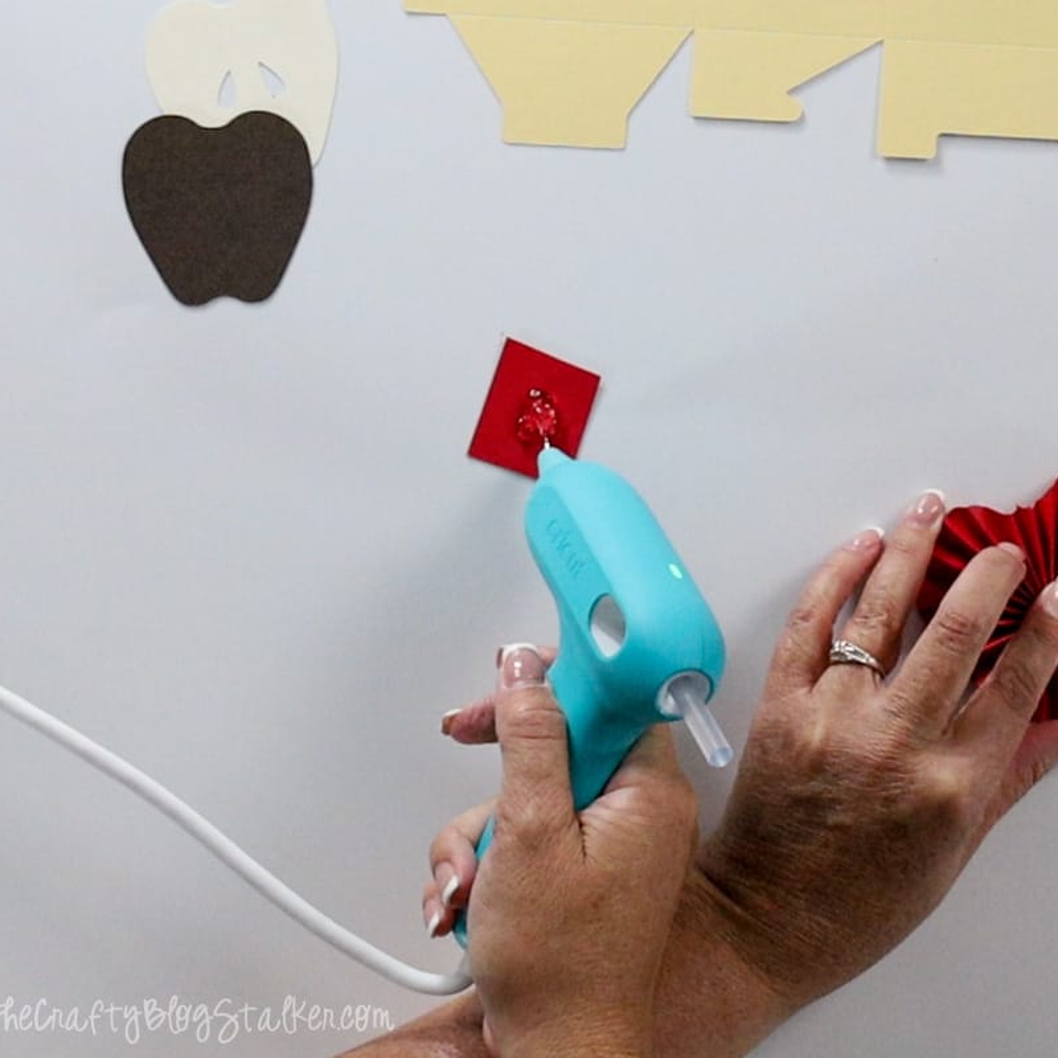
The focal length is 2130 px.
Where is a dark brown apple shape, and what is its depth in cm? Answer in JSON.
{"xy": [218, 204], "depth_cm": 71.1}
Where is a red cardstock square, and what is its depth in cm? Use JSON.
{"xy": [519, 402], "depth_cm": 71.4}
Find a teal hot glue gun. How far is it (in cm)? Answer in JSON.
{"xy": [616, 623], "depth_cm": 62.1}
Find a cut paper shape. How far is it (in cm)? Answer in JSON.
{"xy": [1054, 549], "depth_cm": 70.9}
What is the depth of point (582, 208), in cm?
71.0
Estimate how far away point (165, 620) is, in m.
0.72
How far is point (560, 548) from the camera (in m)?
0.65
